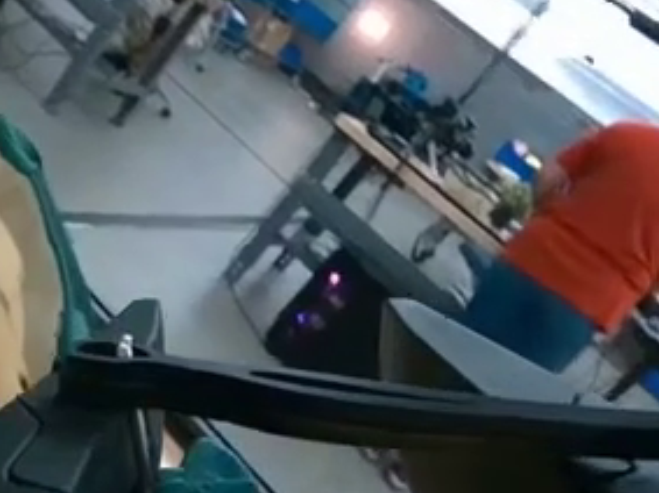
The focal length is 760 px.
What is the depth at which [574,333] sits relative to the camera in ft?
8.500

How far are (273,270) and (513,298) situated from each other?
1.322m

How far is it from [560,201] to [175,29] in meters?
2.013

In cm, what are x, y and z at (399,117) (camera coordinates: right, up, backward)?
(29.4, 57.0, -338.4)

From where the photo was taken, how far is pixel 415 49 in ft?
16.005

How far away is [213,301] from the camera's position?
9.773 feet

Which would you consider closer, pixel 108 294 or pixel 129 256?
pixel 108 294

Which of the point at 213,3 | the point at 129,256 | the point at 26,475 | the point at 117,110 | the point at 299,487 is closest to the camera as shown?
the point at 26,475

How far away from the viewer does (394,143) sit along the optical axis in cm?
310.3

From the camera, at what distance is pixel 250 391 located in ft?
0.255

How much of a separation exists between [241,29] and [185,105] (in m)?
0.676

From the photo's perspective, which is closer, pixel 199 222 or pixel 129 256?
pixel 129 256

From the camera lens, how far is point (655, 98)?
4.139 metres

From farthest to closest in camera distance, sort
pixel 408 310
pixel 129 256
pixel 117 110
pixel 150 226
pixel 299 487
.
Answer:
pixel 117 110, pixel 150 226, pixel 129 256, pixel 299 487, pixel 408 310

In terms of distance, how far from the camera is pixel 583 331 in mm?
2592

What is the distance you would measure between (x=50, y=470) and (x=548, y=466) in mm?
42

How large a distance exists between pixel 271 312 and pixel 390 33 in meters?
2.400

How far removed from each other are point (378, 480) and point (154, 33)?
2.286 metres

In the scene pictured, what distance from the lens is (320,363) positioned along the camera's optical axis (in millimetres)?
2932

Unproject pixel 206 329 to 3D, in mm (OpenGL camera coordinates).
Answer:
(-455, -299, -2737)

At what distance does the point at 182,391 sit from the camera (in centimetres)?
7.8

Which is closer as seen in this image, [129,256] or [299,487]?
[299,487]

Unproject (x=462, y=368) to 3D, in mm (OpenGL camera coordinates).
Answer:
(14, -13, -85)
